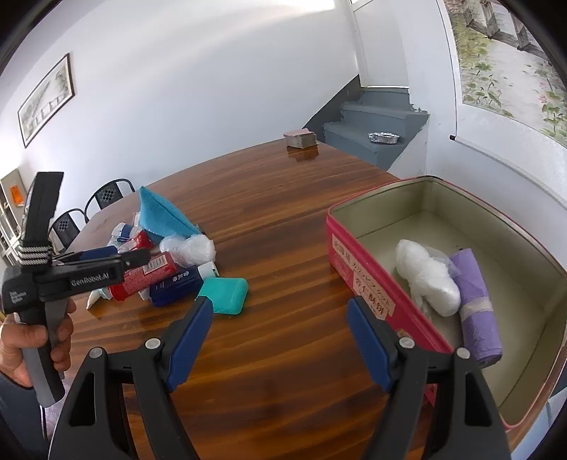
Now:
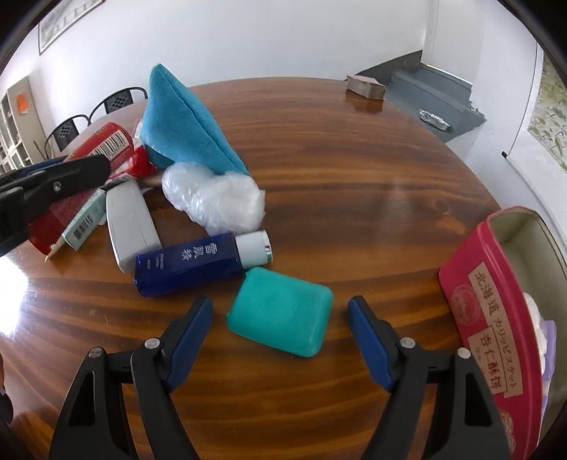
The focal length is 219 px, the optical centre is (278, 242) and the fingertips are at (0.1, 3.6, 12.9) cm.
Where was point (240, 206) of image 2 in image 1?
[201, 250]
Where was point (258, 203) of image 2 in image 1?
[210, 246]
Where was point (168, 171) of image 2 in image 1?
[162, 242]
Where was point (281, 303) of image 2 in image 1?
[218, 291]
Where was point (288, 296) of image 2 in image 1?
[222, 286]
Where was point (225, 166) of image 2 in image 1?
[189, 232]
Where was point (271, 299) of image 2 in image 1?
[213, 290]
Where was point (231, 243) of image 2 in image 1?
[195, 270]
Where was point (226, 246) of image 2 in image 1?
[193, 271]
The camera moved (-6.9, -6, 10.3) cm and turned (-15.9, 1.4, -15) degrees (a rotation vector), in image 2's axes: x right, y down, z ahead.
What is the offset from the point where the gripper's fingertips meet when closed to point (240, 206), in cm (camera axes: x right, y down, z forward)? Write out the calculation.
Match in image 1: (201, 250)
Lens distortion: too large to triangulate
Depth by eye ≈ 13.3 cm
Right of the camera = (x − centre x) × depth ÷ focal length = (240 − 278) × 13.3 ÷ 219 = -2.3 cm
Down from the camera = (y − centre y) × depth ÷ focal length = (206 − 242) × 13.3 ÷ 219 = -2.2 cm
Offset = (right, down, depth) − fingertips = (-2.3, -2.2, 13.3) − (0.1, 3.6, 12.9) = (-2.4, -5.8, 0.4) cm
Between the fingers? no
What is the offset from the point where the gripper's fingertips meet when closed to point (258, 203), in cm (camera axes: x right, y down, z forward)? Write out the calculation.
Match in image 1: (210, 246)
Lens distortion: too large to triangulate
Depth by eye ≈ 13.8 cm
Right of the camera = (x − centre x) × depth ÷ focal length = (258 − 278) × 13.8 ÷ 219 = -1.3 cm
Down from the camera = (y − centre y) × depth ÷ focal length = (203 − 242) × 13.8 ÷ 219 = -2.5 cm
Offset = (right, down, depth) − fingertips = (-1.3, -2.5, 13.8) − (0.1, 3.6, 12.9) = (-1.4, -6.1, 0.9) cm
Between the fingers? no
